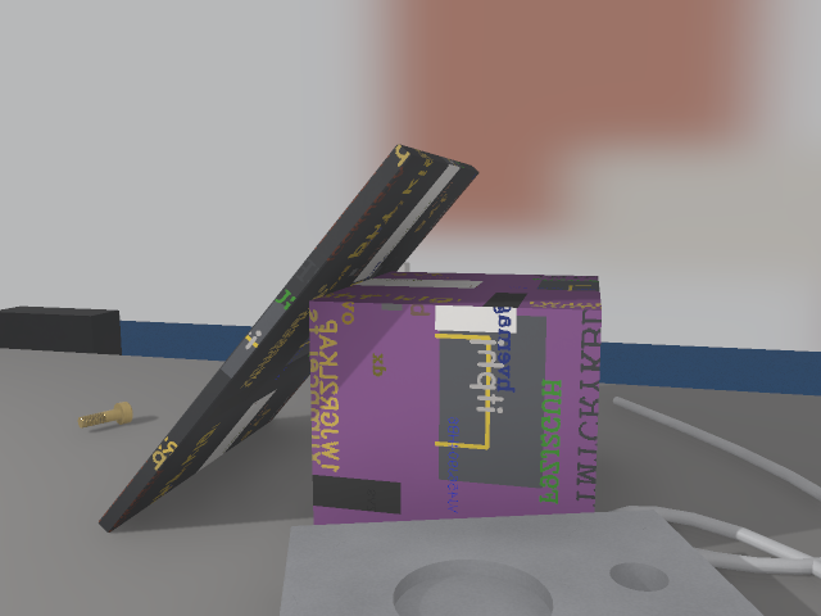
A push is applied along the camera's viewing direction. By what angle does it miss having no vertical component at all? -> 8 deg
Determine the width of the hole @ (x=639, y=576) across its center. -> 1.5 cm
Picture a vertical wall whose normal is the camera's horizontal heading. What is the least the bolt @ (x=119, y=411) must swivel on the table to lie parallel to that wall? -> 48 deg
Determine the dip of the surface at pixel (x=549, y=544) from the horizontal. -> 0 deg
